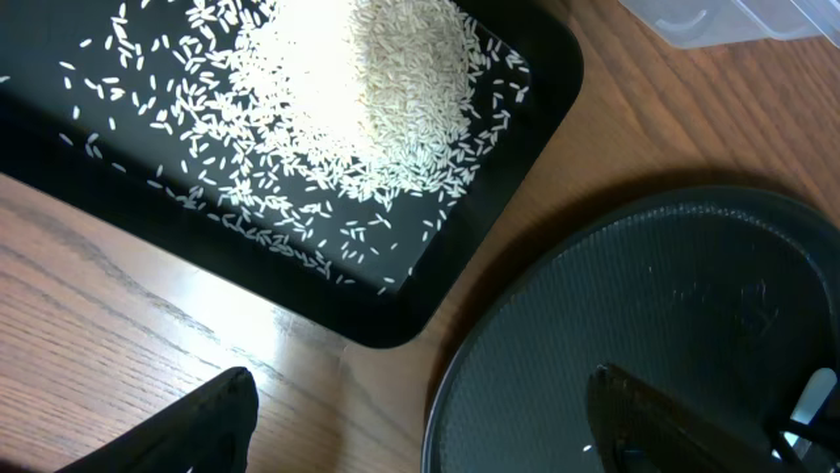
Q: How far left or right should I steer the arm to line up with the black tray located at 45,26? In m, please.
A: left by 0.175 metres
Q: In the gripper's camera frame: up or down to point at the black tray located at 45,26?
A: up
